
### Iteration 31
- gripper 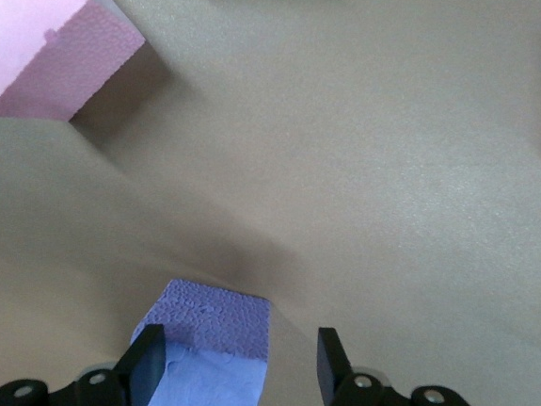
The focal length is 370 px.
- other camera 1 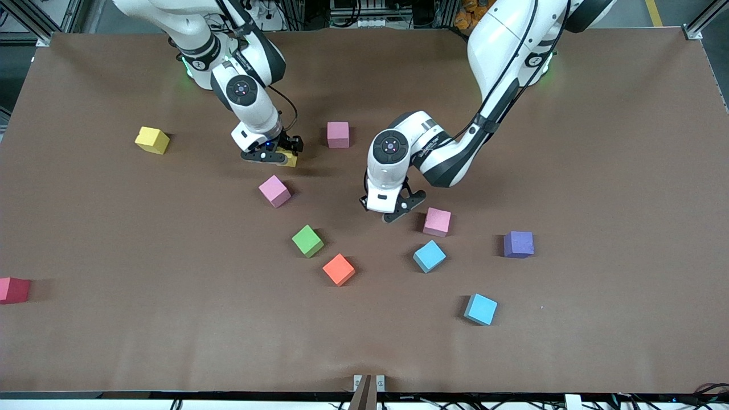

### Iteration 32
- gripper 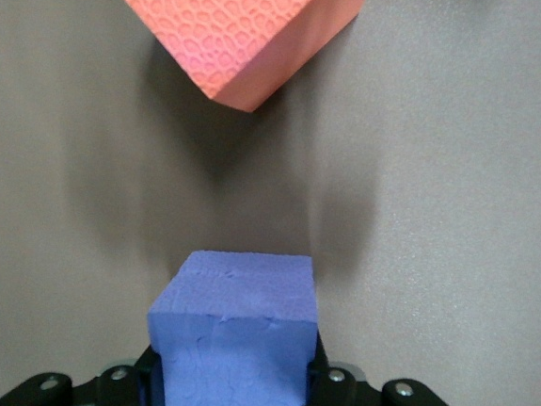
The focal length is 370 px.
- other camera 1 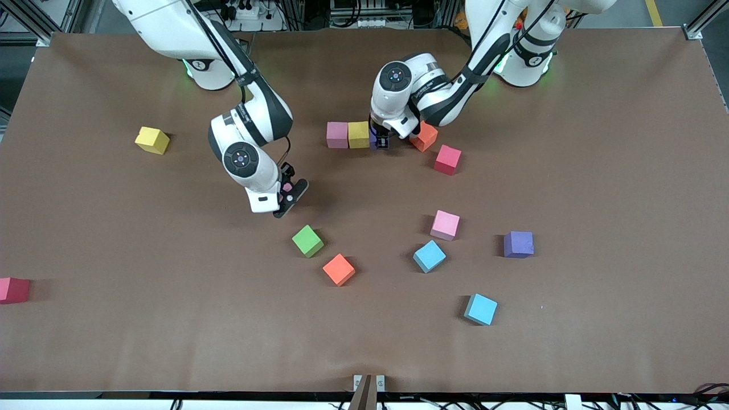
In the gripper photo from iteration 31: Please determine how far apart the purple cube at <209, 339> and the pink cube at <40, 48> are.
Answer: I get 12.8 cm.

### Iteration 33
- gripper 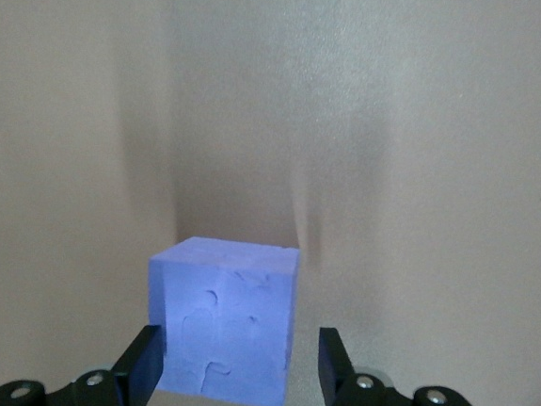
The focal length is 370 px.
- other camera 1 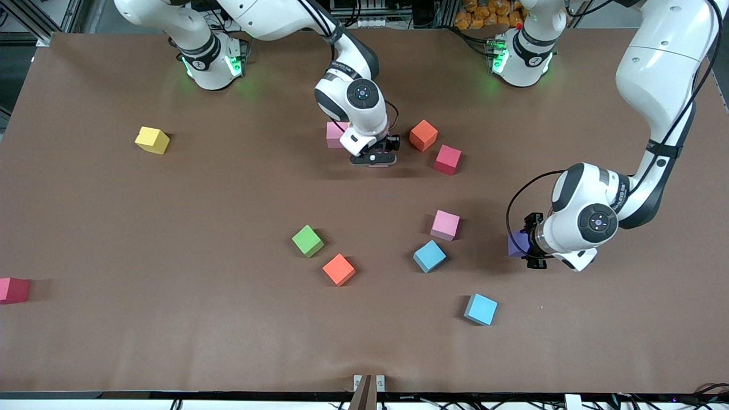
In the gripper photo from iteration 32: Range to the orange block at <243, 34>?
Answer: It's about 9.8 cm away.
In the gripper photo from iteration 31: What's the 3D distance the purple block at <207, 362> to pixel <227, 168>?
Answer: roughly 9.5 cm
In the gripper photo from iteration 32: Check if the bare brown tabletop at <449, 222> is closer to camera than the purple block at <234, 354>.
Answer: no
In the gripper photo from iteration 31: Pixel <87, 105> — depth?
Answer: Maybe 18.7 cm.
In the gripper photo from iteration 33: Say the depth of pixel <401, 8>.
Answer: 18.7 cm or so.
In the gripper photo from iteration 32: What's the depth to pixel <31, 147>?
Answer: 18.1 cm.
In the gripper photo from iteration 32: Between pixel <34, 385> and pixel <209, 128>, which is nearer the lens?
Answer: Pixel <34, 385>.
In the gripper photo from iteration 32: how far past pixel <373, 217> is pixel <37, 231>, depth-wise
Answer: Just about 2.7 cm.
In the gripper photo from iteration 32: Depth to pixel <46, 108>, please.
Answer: The camera is 17.6 cm from pixel <46, 108>.
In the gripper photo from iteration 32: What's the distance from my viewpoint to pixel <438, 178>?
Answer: Maybe 15.5 cm.
